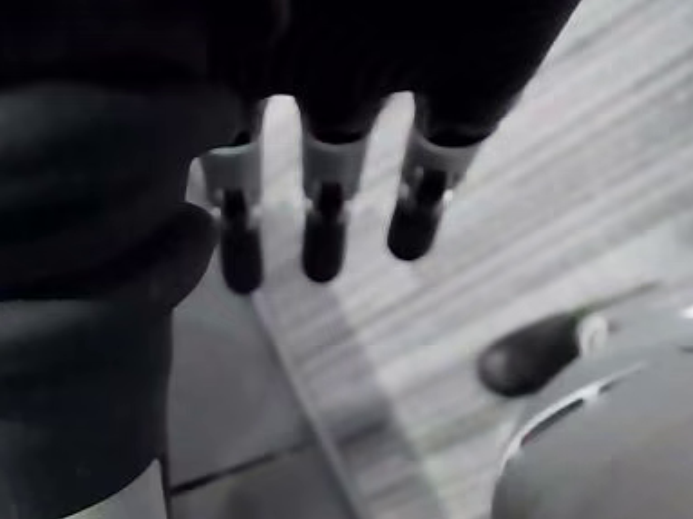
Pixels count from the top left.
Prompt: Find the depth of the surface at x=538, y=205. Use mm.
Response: 584mm.

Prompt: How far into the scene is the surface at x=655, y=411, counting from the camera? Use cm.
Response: 14.5cm.

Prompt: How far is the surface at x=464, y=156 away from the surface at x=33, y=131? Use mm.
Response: 119mm.

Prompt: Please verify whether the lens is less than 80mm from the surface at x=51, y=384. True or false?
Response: True.

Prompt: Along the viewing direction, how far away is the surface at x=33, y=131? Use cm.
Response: 4.4cm.

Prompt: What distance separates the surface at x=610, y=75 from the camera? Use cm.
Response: 57.8cm.

